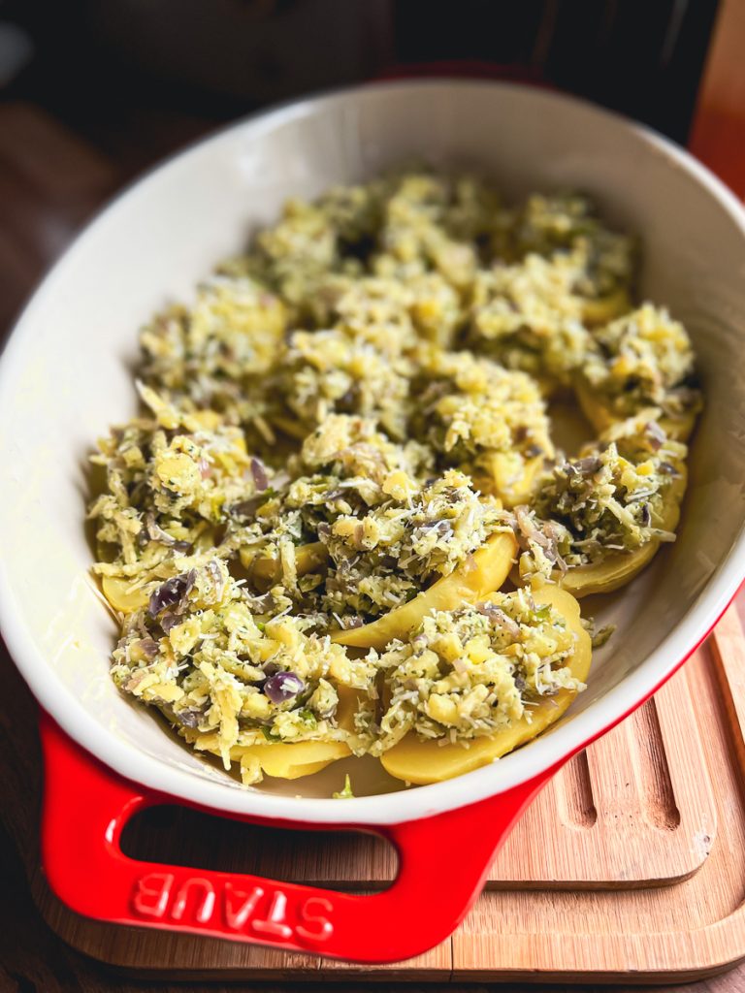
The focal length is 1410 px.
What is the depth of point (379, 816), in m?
0.368
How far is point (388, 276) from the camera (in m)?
0.549
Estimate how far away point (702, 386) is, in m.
0.496
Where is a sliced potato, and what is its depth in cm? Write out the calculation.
Position in the image: (502, 742)
Endpoints: (416, 784), (589, 636)
Apparent size = √((589 − 416)² + (784 − 636)²) = 228 px
Actual size ≈ 6.4 cm
Distance = focal length × actual size / apparent size = 1410 × 6.4 / 228 = 39.6 cm
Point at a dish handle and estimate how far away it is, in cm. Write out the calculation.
Position in the image: (258, 900)
Endpoints: (44, 844), (477, 892)
Apparent size = √((477 − 44)² + (892 − 844)²) = 436 px
Actual size ≈ 11.3 cm
Distance = focal length × actual size / apparent size = 1410 × 11.3 / 436 = 36.5 cm
